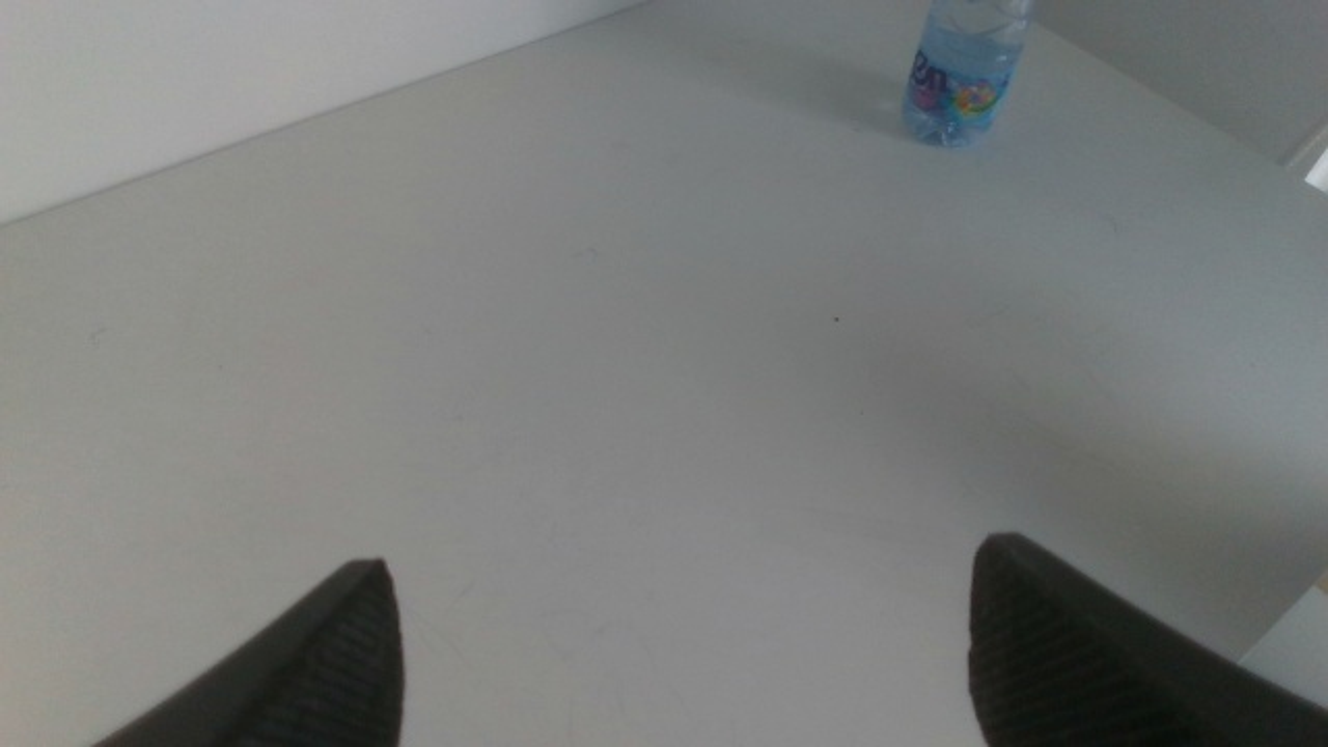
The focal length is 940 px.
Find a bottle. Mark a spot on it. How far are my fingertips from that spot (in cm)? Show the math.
Where the fingertips would meet: pixel (694, 618), depth ≈ 11.9 cm
Bottle: pixel (970, 48), depth ≈ 60.2 cm
Forward = object depth − fingertip depth = 60.2 − 11.9 = 48.3 cm
Right of the fingertips ≈ 19.2 cm
Down from the fingertips ≈ -23.8 cm
Total distance = √(forward² + right² + down²) = √(48.3² + 19.2² + (-23.8)²) = 57.2 cm
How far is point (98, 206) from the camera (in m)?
0.596
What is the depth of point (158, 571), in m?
0.434
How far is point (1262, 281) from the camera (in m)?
0.594
